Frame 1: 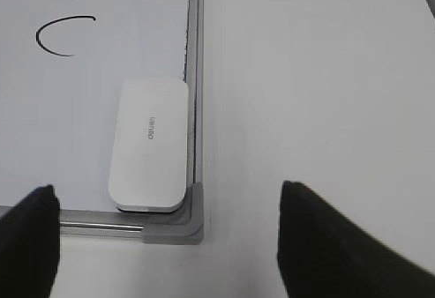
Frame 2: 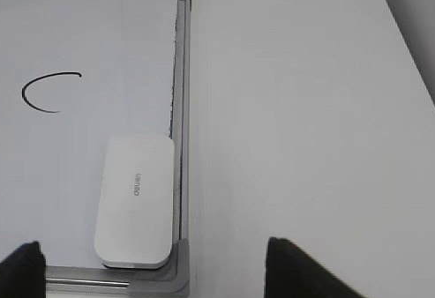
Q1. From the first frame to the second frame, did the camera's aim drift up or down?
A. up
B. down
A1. A.

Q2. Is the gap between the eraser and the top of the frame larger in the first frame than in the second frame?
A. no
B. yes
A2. A.

